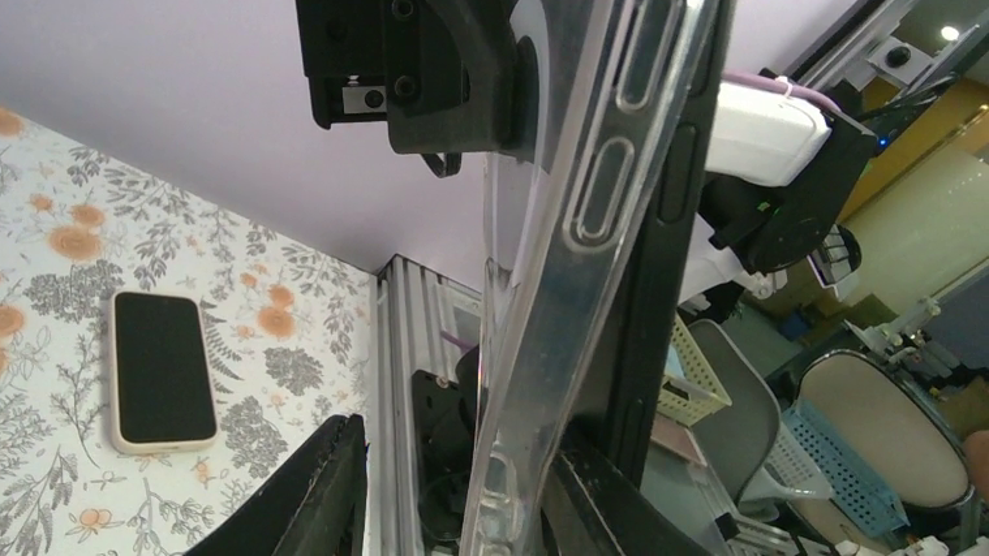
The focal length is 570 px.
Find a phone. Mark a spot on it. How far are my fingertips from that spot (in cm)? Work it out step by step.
Where the fingertips would meet: at (449, 445), depth ≈ 9.5 cm
Phone: at (162, 387), depth ≈ 43.9 cm
Ahead = object depth - fingertip depth = 43.9 - 9.5 = 34.4 cm
Right of the fingertips ≈ -21.9 cm
Down from the fingertips ≈ 8.0 cm
Straight-line distance = √(ahead² + right² + down²) = √(34.4² + (-21.9)² + 8.0²) = 41.6 cm
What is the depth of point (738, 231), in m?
0.41
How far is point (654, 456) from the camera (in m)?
0.82
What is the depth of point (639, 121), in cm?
6.0
